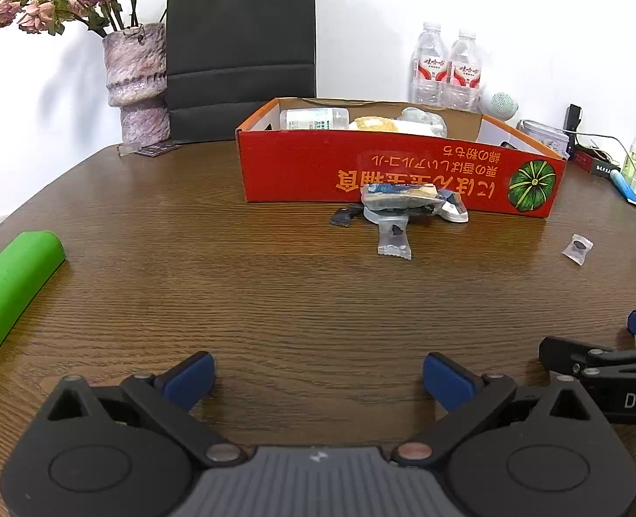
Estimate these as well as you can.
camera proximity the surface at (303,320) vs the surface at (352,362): The surface at (352,362)
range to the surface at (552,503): 3.3 cm
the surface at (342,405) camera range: 13.9 cm
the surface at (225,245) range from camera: 24.8 cm
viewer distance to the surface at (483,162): 26.7 cm
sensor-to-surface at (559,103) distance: 53.1 cm
